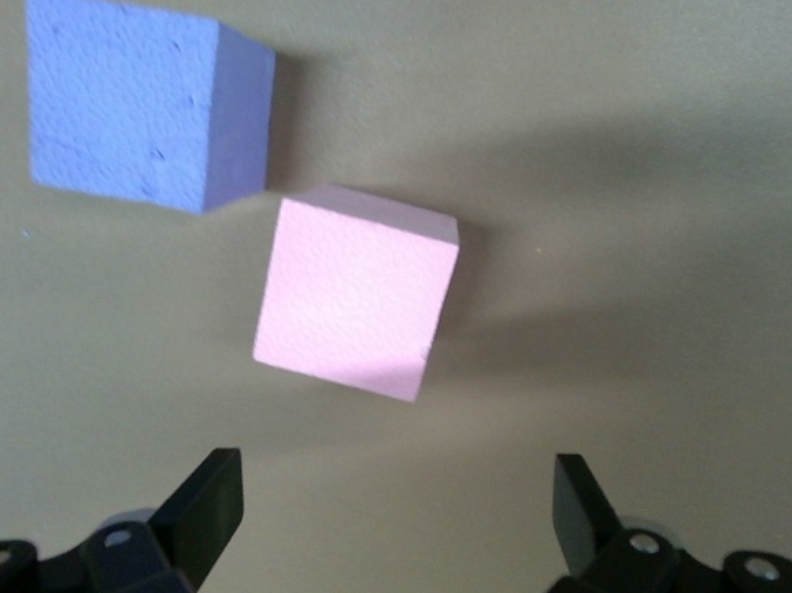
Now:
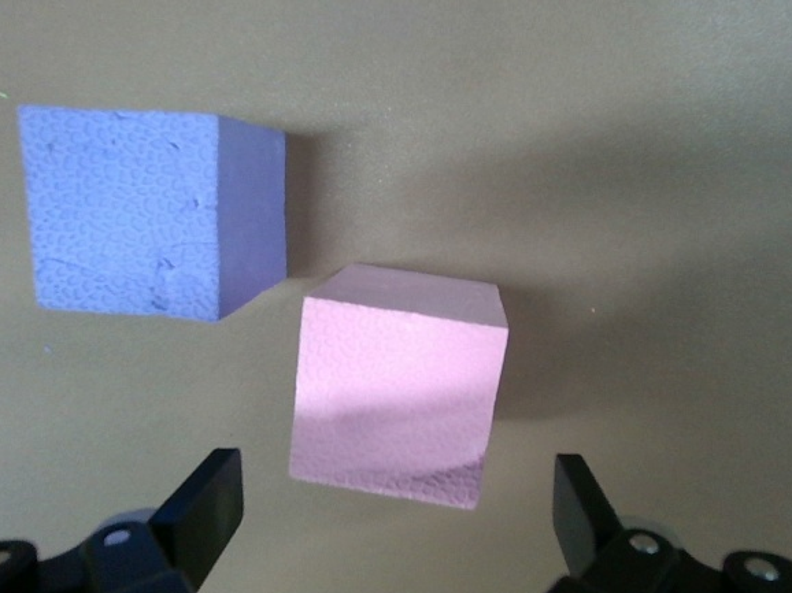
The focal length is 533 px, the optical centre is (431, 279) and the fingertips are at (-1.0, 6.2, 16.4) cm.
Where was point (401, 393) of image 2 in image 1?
[359, 293]
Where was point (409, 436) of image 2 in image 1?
[361, 331]
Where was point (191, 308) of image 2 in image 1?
[178, 199]
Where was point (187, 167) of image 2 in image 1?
[186, 67]
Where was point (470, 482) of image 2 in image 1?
[412, 377]
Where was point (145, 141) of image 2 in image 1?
[149, 37]
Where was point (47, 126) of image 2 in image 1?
[54, 10]
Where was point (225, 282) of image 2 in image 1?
[211, 180]
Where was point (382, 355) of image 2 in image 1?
[347, 258]
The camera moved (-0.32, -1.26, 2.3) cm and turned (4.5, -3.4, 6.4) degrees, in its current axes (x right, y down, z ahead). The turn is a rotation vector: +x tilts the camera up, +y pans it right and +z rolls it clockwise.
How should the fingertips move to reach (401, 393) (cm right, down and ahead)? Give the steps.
Match in image 1: (359, 293)
Lens distortion: small
With the camera's turn undone = (359, 293) rotated by (-4.5, 3.4, -6.4) degrees = (395, 341)
Shift in y = 341 − 393 = -52 px
Pixels from centre = 341 − 279 = 62 px
Depth = (focal length × move down − pixels from centre × move ahead) ÷ shift = (533 × (-1.26) − 62 × 2.3) ÷ (-52) = (-671.58 − 142.6) ÷ (-52) = -814.18 ÷ (-52) = 15.7 cm
Right of the camera = (x − centre x) × depth ÷ focal length = (401 − 431) × 15.7 ÷ 533 = -0.9 cm
Down from the camera = (y − centre y) × depth ÷ focal length = (393 − 279) × 15.7 ÷ 533 = 3.4 cm
From the fingertips = (right, down, depth) − fingertips = (-0.9, 3.4, 15.7) − (-1.0, 6.2, 16.4) = (0.1, -2.8, -0.7) cm
Would the fingertips close on that exact spot? no
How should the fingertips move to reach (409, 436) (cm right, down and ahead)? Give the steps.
Match in image 1: (361, 331)
Lens distortion: small
With the camera's turn undone = (361, 331) rotated by (-4.5, 3.4, -6.4) degrees = (401, 379)
Shift in y = 379 − 436 = -57 px
Pixels from centre = 379 − 279 = 100 px
Depth = (focal length × move down − pixels from centre × move ahead) ÷ shift = (533 × (-1.26) − 100 × 2.3) ÷ (-57) = (-671.58 − 230) ÷ (-57) = -901.58 ÷ (-57) = 15.8 cm
Right of the camera = (x − centre x) × depth ÷ focal length = (409 − 431) × 15.8 ÷ 533 = -0.7 cm
Down from the camera = (y − centre y) × depth ÷ focal length = (436 − 279) × 15.8 ÷ 533 = 4.7 cm
From the fingertips = (right, down, depth) − fingertips = (-0.7, 4.7, 15.8) − (-1.0, 6.2, 16.4) = (0.3, -1.5, -0.6) cm
Would the fingertips close on that exact spot? maybe
